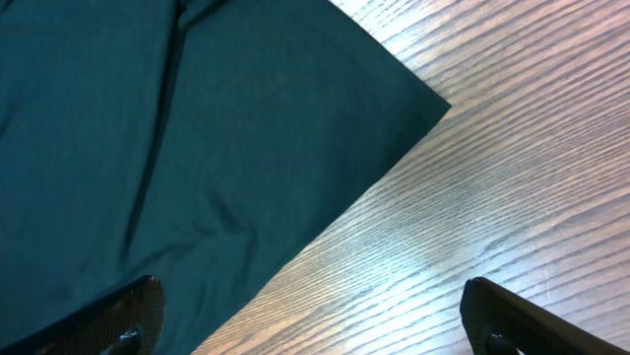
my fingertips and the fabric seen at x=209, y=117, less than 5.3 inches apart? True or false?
false

